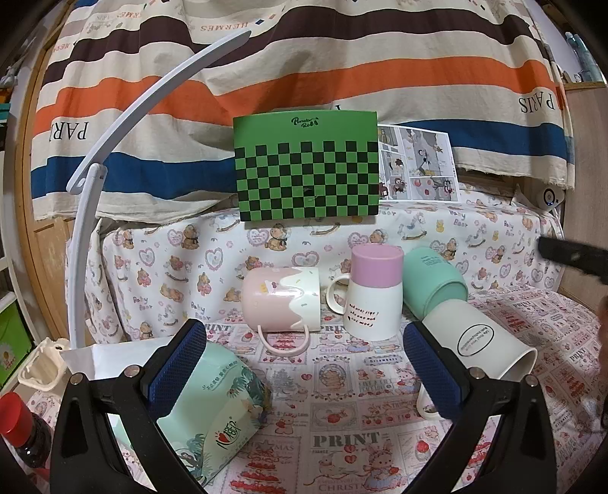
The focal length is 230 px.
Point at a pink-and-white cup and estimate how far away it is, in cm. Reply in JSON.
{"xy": [374, 295], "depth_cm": 25.6}
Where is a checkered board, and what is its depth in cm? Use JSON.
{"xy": [284, 181], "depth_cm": 26.9}
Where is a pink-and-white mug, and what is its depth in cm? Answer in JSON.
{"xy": [279, 299], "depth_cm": 26.1}
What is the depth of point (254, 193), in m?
0.274
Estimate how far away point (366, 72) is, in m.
0.340
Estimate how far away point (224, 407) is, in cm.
14.7
